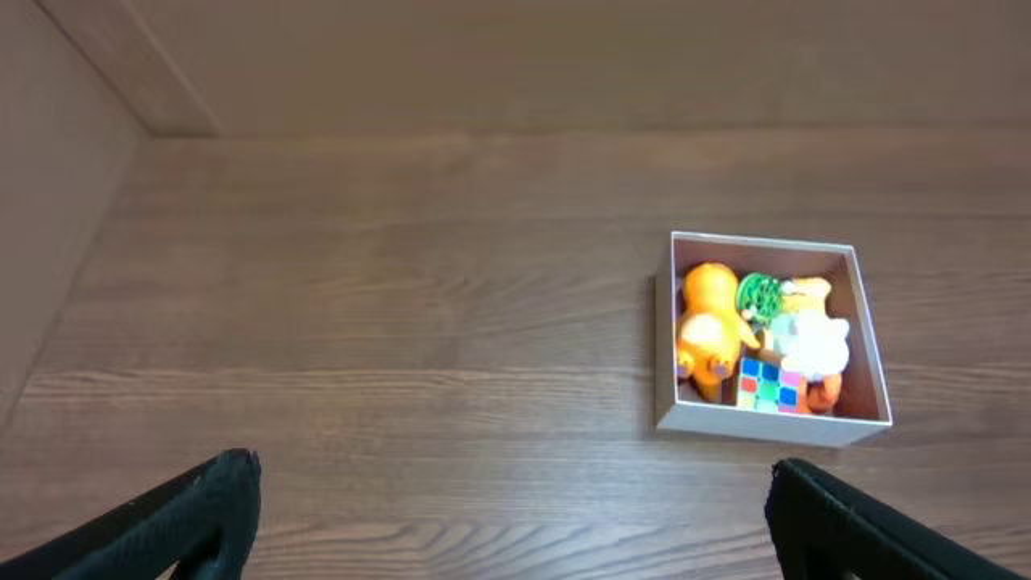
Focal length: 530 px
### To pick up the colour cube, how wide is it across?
I'd say 5.9 cm.

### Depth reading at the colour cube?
Estimated at 51.5 cm.

